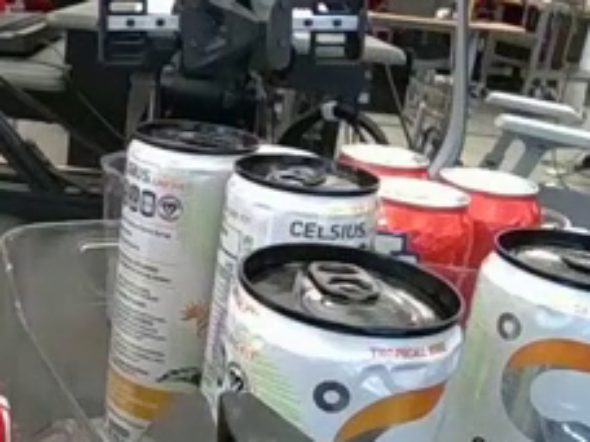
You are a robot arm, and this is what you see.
<question>Is the point at (555,40) at less than 910 centimeters from the camera?
A: No
B: Yes</question>
<answer>B</answer>
<question>is the point at (68,86) behind the point at (151,14) depth-wise
A: No
B: Yes</question>
<answer>B</answer>
<question>What's the z-distance of the point at (249,409) from the camera?
A: 18 centimeters
B: 10 centimeters
C: 32 centimeters</question>
<answer>B</answer>
<question>What distance is there between the point at (249,409) and the point at (192,213)?
A: 20 centimeters
B: 54 centimeters
C: 33 centimeters</question>
<answer>A</answer>
